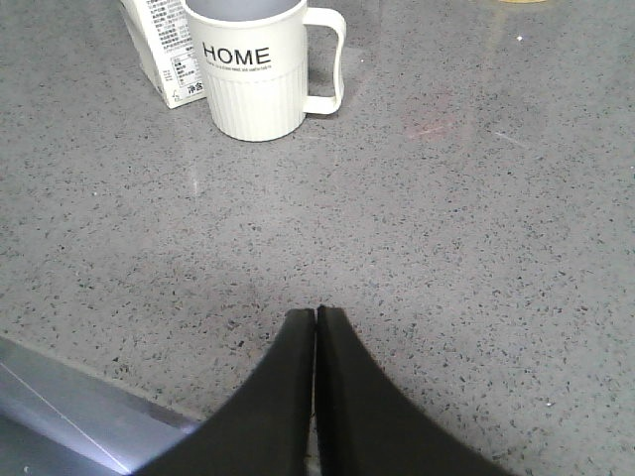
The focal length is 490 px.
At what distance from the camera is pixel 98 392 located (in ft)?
0.890

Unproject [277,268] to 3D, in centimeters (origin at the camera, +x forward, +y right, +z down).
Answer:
(29.8, -2.3, 2.5)

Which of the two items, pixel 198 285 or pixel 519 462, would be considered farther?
pixel 198 285

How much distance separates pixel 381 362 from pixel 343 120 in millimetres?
204

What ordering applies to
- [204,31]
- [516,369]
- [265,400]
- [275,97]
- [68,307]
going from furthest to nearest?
1. [275,97]
2. [204,31]
3. [68,307]
4. [516,369]
5. [265,400]

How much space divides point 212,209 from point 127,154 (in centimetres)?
8.9

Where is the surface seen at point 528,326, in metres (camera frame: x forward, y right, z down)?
(0.270, 0.117, 0.055)

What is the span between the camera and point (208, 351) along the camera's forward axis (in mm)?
263

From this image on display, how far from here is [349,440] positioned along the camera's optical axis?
0.064 m

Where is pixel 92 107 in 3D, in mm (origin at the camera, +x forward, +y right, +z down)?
(397, -178, -96)

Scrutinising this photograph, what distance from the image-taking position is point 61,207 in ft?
1.084

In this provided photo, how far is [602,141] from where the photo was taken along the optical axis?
368 mm

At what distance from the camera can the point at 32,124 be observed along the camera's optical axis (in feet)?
1.257

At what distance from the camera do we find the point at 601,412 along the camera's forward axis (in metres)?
0.240

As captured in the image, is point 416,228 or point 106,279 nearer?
point 106,279

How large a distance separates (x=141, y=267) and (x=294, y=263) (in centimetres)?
9.3

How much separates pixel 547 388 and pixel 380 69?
29.3cm

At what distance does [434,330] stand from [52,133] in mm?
315

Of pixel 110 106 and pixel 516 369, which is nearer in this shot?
pixel 516 369

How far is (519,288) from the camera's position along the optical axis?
0.286 m

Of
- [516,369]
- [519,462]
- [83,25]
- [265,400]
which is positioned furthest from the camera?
[83,25]

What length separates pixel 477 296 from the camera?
0.283 metres

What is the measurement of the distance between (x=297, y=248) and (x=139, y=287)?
97 mm
